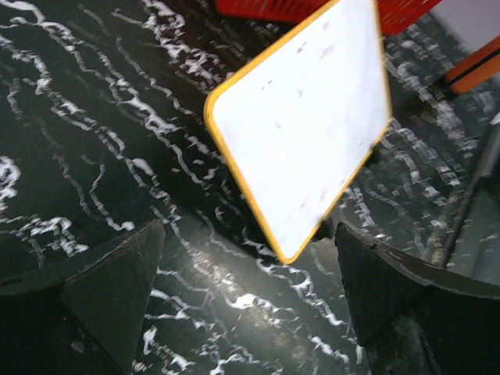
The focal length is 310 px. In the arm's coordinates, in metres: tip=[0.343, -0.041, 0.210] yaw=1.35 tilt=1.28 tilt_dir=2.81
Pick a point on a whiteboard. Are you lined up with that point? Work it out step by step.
Whiteboard: at (298, 120)
Going straight down, the gripper lands at: (186, 275)
Gap right in the picture ≈ 0.084 m
Gap up in the picture ≈ 0.146 m
Picture right, in the arm's axes = (cos(yaw), sin(yaw)) = (cos(1.35), sin(1.35)) = (0.219, 0.976)
Picture up, in the arm's axes = (-sin(yaw), cos(yaw)) = (-0.976, 0.219)
Move = gap right × picture right + gap up × picture up = 0.084 × (0.219, 0.976) + 0.146 × (-0.976, 0.219) = (-0.124, 0.114) m
New position = tip + move = (0.343, -0.041) + (-0.124, 0.114) = (0.219, 0.073) m
Distance to move = √((-0.124)² + 0.114²) = 0.168 m
Lined up (within 0.02 m)? 0.168 ≥ 0.02, so no
